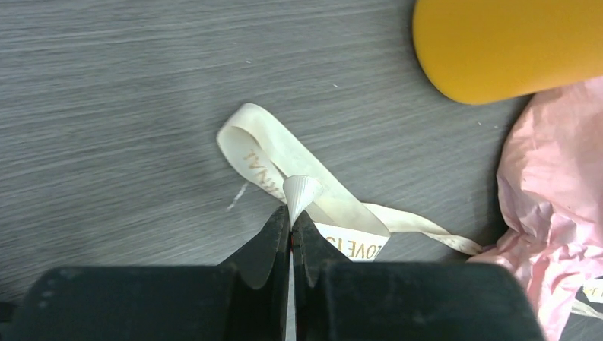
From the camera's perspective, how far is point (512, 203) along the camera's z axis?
296mm

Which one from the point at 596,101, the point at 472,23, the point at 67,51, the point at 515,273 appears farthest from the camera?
the point at 596,101

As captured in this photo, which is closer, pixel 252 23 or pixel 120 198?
pixel 120 198

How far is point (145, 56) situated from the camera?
0.684 ft

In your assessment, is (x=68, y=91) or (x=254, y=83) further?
(x=254, y=83)

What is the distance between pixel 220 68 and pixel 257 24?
0.141ft

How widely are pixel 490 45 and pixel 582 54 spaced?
49mm

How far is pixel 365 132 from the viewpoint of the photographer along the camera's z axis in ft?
0.876

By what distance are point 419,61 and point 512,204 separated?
15.3 centimetres

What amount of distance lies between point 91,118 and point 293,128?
0.131m

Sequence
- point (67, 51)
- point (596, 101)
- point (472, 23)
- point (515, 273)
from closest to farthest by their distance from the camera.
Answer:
1. point (67, 51)
2. point (472, 23)
3. point (515, 273)
4. point (596, 101)

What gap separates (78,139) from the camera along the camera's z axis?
0.196m

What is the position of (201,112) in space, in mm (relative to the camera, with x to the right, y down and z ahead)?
(-68, -40, 221)

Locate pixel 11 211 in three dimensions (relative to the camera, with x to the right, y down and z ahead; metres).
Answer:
(-0.167, 0.024, 0.184)

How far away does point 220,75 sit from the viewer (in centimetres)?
22.6

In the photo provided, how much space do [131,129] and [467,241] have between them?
29.5 cm

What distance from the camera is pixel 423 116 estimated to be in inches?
11.33

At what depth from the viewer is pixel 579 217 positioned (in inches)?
10.50

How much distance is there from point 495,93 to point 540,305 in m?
0.170

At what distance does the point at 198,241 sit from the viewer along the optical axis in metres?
0.221

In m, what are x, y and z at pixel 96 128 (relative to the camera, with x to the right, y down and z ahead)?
(-0.126, -0.026, 0.199)

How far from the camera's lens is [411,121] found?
0.284 metres

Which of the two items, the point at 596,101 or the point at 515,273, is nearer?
the point at 515,273
